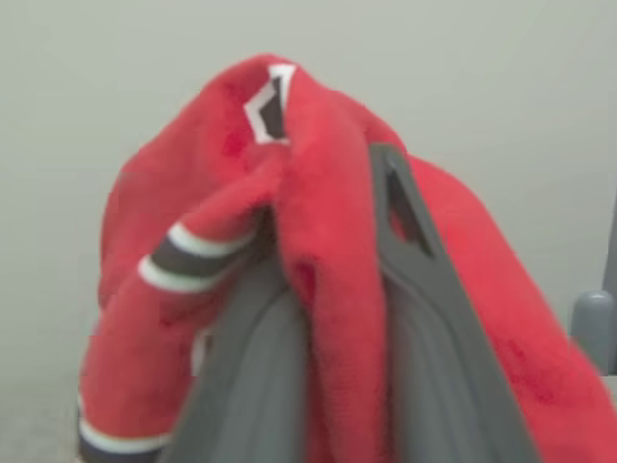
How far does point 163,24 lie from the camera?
1.704ft

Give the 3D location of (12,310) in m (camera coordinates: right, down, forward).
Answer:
(-0.295, 0.076, 0.672)

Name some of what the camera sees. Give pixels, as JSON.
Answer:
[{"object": "red cloth", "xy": [542, 397]}]

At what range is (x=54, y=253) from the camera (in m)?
0.63

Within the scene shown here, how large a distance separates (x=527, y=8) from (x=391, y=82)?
0.13m

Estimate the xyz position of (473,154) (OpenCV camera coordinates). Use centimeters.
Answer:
(15.2, -7.0, 55.9)

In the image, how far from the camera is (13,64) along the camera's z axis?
54.6 centimetres

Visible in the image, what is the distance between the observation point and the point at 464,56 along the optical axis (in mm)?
516

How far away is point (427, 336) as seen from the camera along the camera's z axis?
0.229ft

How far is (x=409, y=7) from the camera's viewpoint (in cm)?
49.8

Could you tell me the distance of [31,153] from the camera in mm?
585

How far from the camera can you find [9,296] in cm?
66.3

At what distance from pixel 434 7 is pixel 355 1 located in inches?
2.64
